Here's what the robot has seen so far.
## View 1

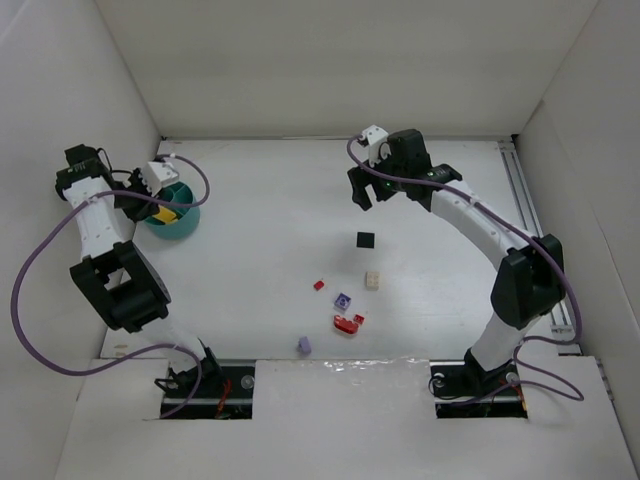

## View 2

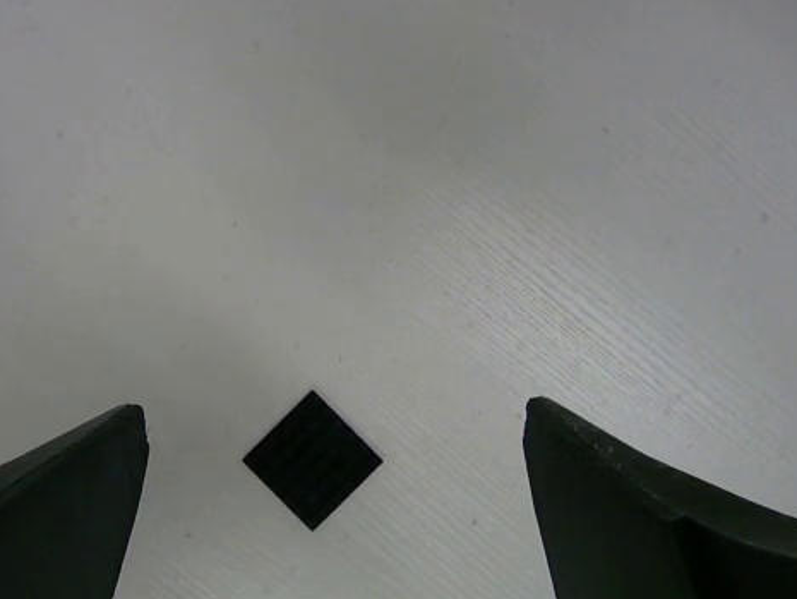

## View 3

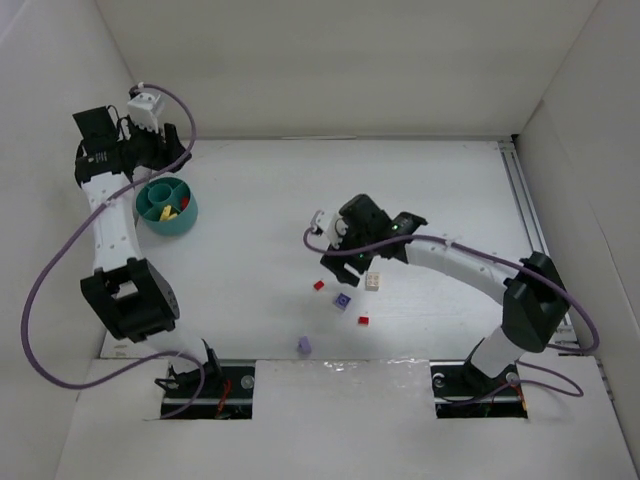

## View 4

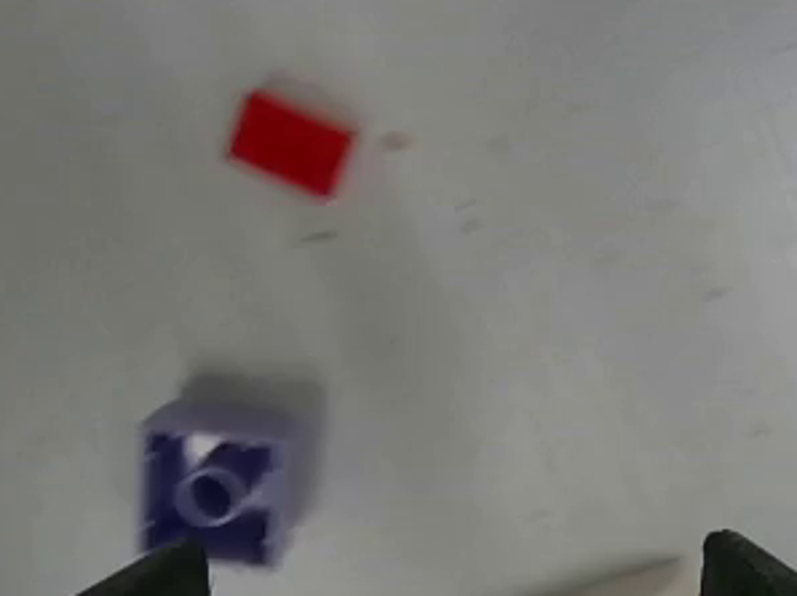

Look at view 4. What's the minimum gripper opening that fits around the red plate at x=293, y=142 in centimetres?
1.6 cm.
